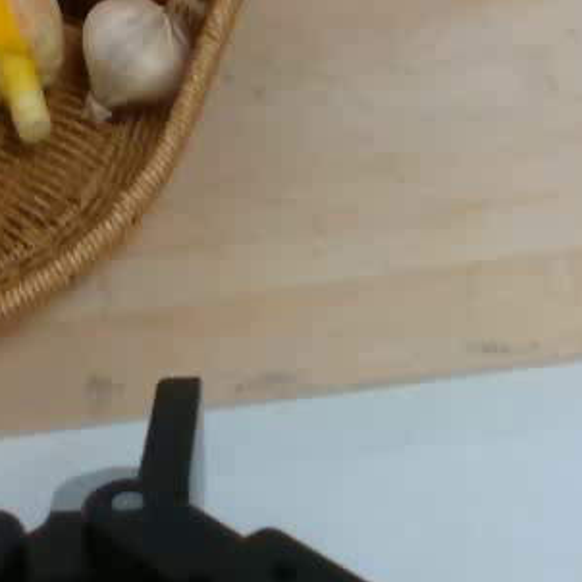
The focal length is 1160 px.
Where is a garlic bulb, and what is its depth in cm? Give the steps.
Pixel: (135, 43)
Edge pixels: (85, 57), (188, 54)
Apparent span = √((188 − 85)² + (57 − 54)²) = 103 px
Real span ≈ 4.3 cm
Distance from the camera = focal length × real span ÷ apparent span = 1160 × 4.3 ÷ 103 = 48.4 cm
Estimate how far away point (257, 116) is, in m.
0.527
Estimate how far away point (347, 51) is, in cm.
53.5
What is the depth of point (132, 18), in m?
0.485
